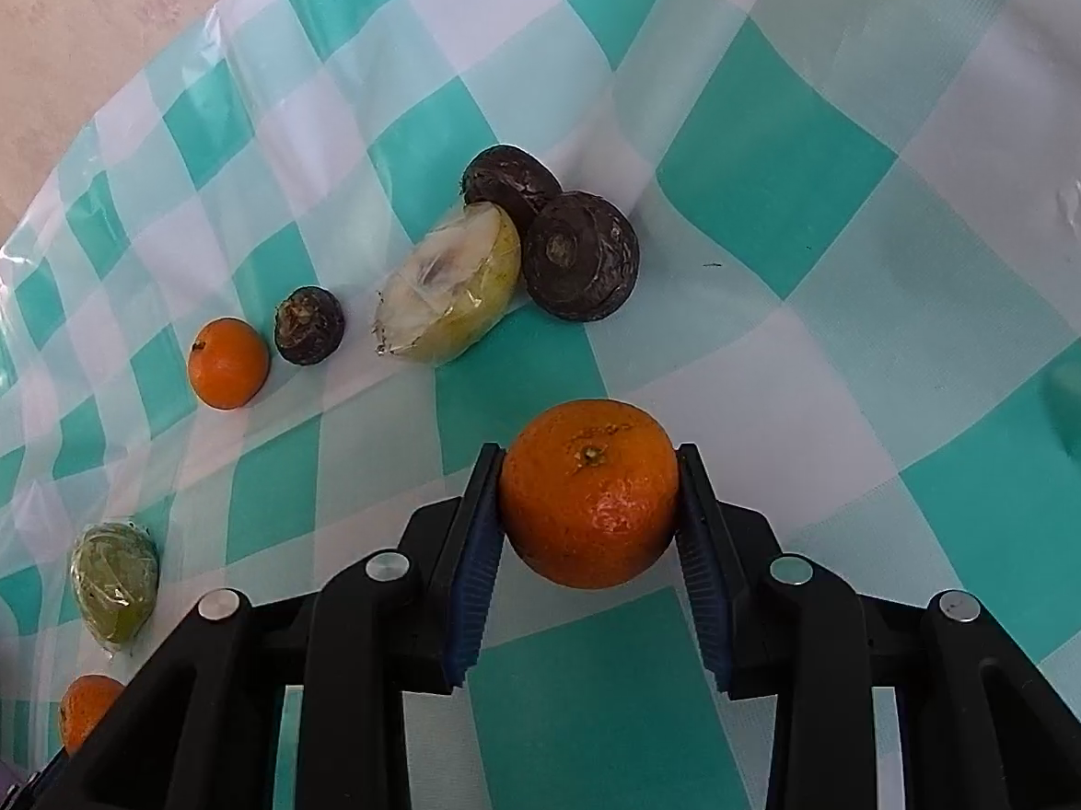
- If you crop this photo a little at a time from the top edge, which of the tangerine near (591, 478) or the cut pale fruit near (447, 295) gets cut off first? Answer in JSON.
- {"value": "the cut pale fruit"}
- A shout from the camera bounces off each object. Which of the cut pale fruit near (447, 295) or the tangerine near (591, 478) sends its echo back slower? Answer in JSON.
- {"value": "the cut pale fruit"}
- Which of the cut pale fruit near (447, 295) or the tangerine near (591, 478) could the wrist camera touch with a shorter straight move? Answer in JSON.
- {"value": "the tangerine"}
